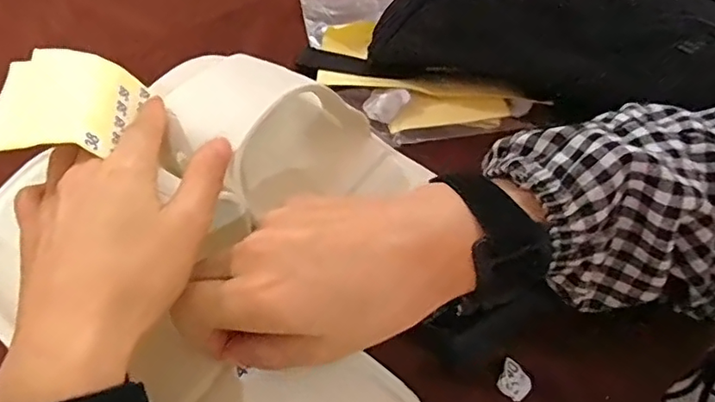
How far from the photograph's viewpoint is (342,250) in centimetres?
24.0

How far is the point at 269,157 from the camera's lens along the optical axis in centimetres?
35.3

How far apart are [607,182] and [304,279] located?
135mm

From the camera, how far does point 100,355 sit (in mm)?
205

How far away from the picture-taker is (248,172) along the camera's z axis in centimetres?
34.8

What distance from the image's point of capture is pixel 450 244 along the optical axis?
0.24 metres

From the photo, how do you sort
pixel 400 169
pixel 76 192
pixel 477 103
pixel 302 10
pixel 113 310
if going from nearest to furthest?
pixel 113 310 < pixel 76 192 < pixel 400 169 < pixel 477 103 < pixel 302 10

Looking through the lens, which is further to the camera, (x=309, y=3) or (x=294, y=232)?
(x=309, y=3)

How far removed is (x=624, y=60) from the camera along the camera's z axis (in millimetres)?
409

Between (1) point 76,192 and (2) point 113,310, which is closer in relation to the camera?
(2) point 113,310

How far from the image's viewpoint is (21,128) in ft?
0.85

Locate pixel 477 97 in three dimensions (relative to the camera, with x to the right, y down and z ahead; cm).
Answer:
(8.4, -7.4, 40.2)

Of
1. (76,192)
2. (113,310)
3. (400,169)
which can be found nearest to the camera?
(113,310)

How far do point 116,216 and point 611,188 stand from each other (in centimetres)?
20.8

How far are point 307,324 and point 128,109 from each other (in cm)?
16.3

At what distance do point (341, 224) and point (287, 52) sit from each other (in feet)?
0.73

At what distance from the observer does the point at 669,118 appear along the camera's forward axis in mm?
310

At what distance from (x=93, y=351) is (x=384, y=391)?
13.9cm

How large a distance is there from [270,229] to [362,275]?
4.7 cm

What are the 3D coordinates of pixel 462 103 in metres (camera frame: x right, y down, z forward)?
(0.074, -0.070, 0.402)

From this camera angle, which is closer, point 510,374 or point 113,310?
point 113,310

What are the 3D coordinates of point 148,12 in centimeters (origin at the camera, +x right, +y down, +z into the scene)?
(-17.3, -15.6, 45.7)

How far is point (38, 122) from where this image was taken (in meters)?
0.26
